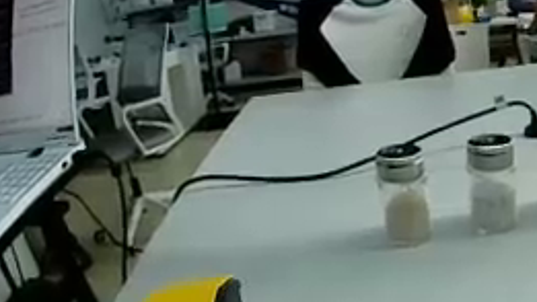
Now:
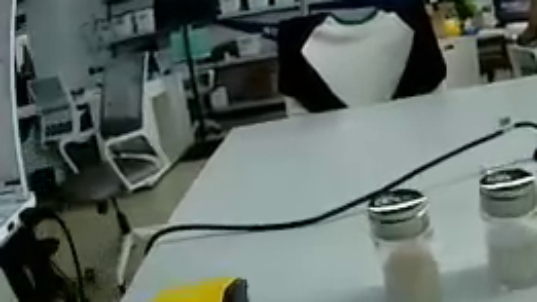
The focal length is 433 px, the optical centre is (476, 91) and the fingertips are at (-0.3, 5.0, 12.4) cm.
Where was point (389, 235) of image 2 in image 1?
[392, 178]
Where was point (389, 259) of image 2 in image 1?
[390, 202]
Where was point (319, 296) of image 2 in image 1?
[328, 234]
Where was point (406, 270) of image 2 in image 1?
[403, 212]
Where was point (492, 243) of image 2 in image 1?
[475, 195]
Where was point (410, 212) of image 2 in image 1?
[409, 160]
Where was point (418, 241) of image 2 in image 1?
[415, 186]
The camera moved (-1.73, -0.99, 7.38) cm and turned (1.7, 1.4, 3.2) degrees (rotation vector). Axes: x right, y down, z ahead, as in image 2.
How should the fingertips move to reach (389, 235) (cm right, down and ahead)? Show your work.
Match in image 1: (392, 178)
Lens distortion: too large to triangulate
Depth by eye: about 28.4 cm
Right of the camera: about -6.0 cm
Down from the camera: about 9.9 cm
Offset = (right, down, depth) - fingertips = (-6.0, 9.9, 28.4) - (-0.3, 5.0, 12.4) = (-5.7, 4.9, 16.0) cm
Between the fingers? no
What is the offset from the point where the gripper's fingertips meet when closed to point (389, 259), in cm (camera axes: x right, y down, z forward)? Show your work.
Match in image 1: (390, 202)
Lens distortion: too large to triangulate
Depth by eye: about 28.9 cm
Right of the camera: about -6.2 cm
Down from the camera: about 12.0 cm
Offset = (right, down, depth) - fingertips = (-6.2, 12.0, 28.9) - (-0.3, 5.0, 12.4) = (-5.9, 7.0, 16.5) cm
Between the fingers? no
